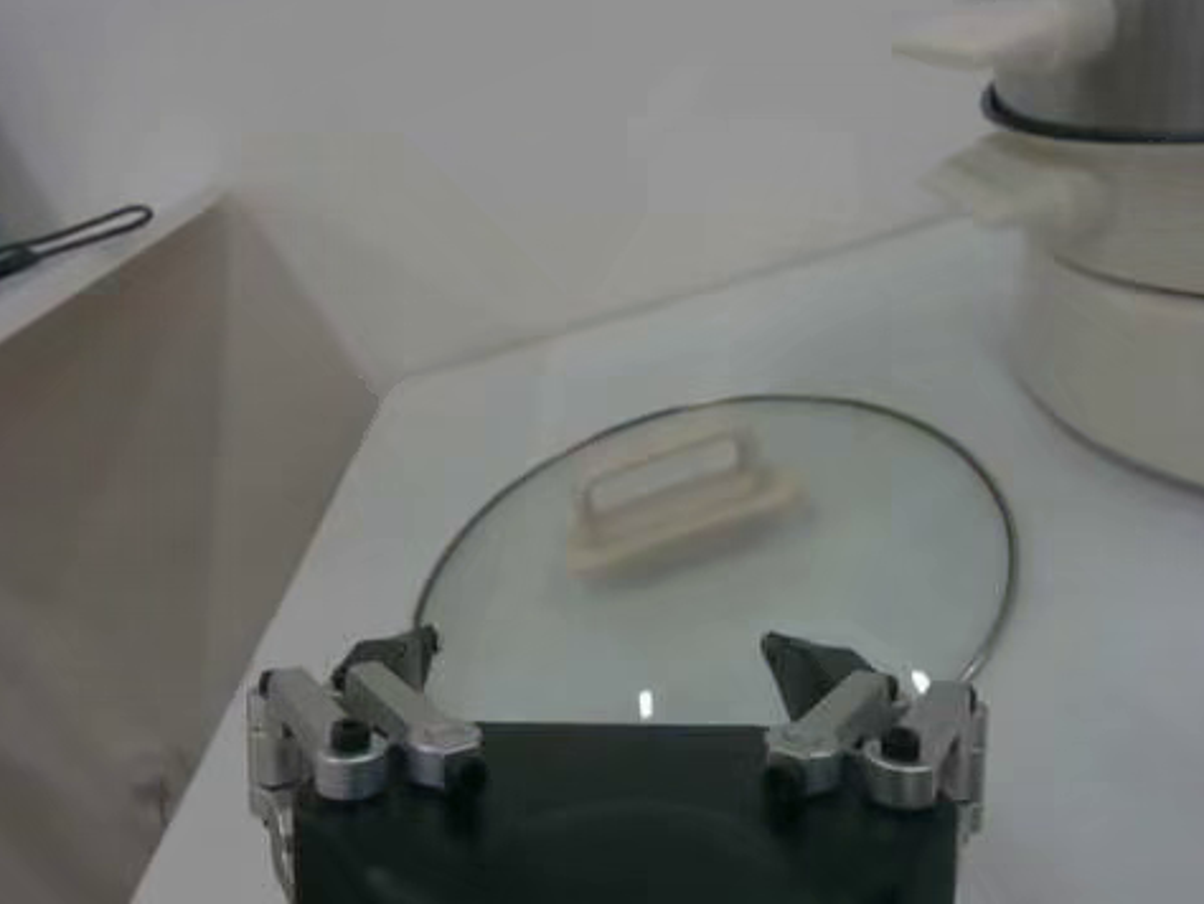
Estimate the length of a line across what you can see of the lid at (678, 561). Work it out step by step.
Real size ≈ 27.8 cm
Endpoints: (443, 561), (1014, 561)
Size in the image = 1014 - 443 = 571 px
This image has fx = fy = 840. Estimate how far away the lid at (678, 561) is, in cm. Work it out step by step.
Depth = focal length × real size / size in the image = 840 × 27.8 / 571 = 40.9 cm
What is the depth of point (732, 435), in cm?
36.9
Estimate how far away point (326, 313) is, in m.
0.707
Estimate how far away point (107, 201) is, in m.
0.668
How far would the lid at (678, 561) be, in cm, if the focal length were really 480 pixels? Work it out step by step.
Depth = focal length × real size / size in the image = 480 × 27.8 / 571 = 23.4 cm
